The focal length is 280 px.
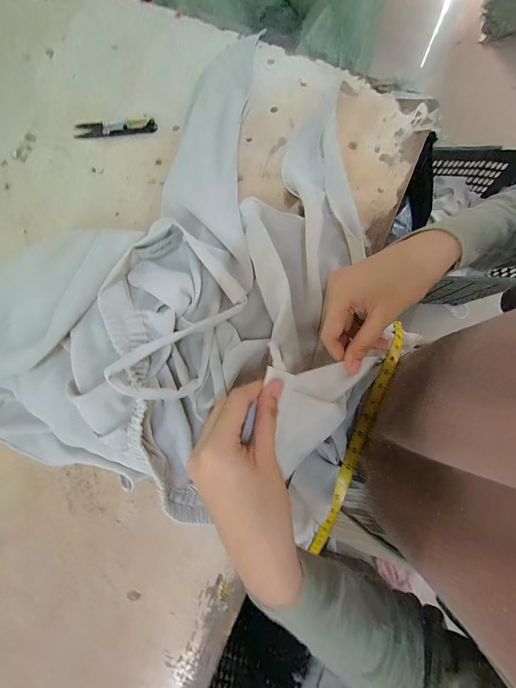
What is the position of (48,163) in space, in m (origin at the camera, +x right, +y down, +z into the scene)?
(-0.260, -0.224, 0.353)

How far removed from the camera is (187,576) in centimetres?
27.2

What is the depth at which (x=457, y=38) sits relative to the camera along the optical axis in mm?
1275

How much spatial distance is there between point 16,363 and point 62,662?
27.1 cm

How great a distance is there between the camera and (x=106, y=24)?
15.15 inches

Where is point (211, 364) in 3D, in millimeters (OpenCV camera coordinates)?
(-47, 21, 288)

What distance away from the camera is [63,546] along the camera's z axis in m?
0.276

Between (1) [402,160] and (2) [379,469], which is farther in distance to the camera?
(2) [379,469]

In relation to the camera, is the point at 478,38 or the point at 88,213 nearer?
the point at 88,213

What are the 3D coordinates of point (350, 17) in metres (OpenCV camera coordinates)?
(0.201, -0.709, 0.618)

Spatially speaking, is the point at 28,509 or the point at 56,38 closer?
the point at 28,509

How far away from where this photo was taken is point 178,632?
26.3 centimetres

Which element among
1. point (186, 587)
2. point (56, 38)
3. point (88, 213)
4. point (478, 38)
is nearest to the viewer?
point (186, 587)

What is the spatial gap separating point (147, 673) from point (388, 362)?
0.436 meters

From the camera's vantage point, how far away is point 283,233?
12.69 inches

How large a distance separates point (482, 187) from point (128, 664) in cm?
133.1

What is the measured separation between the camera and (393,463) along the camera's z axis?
1.291 ft

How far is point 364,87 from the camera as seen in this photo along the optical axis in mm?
369

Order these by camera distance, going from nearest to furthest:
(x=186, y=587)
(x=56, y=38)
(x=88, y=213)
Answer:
(x=186, y=587)
(x=88, y=213)
(x=56, y=38)

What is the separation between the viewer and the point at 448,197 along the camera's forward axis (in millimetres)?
872

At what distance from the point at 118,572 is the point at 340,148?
0.521 metres

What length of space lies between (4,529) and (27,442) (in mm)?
84

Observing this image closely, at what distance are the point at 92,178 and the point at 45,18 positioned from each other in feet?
0.850
